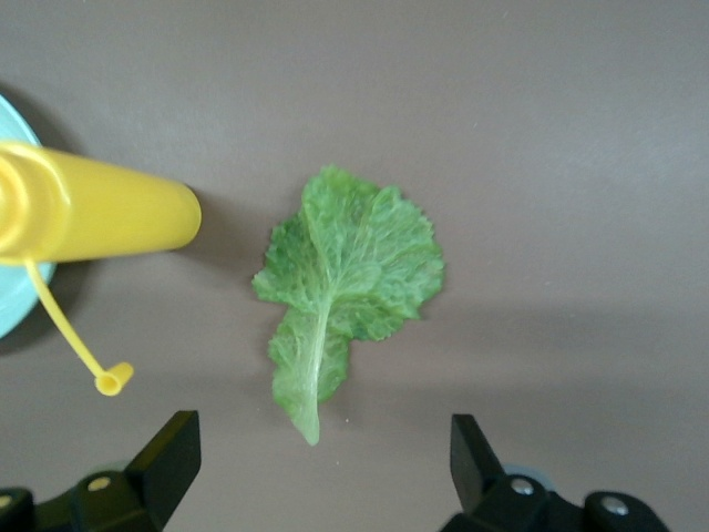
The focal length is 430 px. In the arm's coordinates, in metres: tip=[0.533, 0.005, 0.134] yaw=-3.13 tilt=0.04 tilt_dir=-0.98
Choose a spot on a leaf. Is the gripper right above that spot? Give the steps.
Leaf: at (356, 261)
Spot straight below the gripper: (344, 340)
Error right in the picture ≈ 0.009 m
Error up in the picture ≈ 0.055 m
Picture right, in the arm's axes = (cos(yaw), sin(yaw)) = (cos(-3.13), sin(-3.13)) = (-1.000, -0.012)
Picture up, in the arm's axes = (-sin(yaw), cos(yaw)) = (0.012, -1.000)
Move = error right · picture right + error up · picture up = 0.009 · (-1.000, -0.012) + 0.055 · (0.012, -1.000) = (-0.008, -0.055) m
Goal = tip + move = (0.533, 0.005) + (-0.008, -0.055) = (0.525, -0.050) m
Length of the move = √((-0.008)² + (-0.055)²) = 0.056 m
Lined up (within 0.02 m)? 0.056 ≥ 0.02, so no
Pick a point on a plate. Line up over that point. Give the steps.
Plate: at (18, 296)
Spot straight below the gripper: (344, 340)
Error right in the picture ≈ -0.219 m
Error up in the picture ≈ 0.034 m
Picture right, in the arm's axes = (cos(yaw), sin(yaw)) = (cos(-3.13), sin(-3.13)) = (-1.000, -0.012)
Picture up, in the arm's axes = (-sin(yaw), cos(yaw)) = (0.012, -1.000)
Move = error right · picture right + error up · picture up = -0.219 · (-1.000, -0.012) + 0.034 · (0.012, -1.000) = (0.219, -0.031) m
Goal = tip + move = (0.533, 0.005) + (0.219, -0.031) = (0.752, -0.026) m
Length of the move = √(0.219² + (-0.031)²) = 0.221 m
Lined up before the move (within 0.02 m)? 0.221 ≥ 0.02, so no
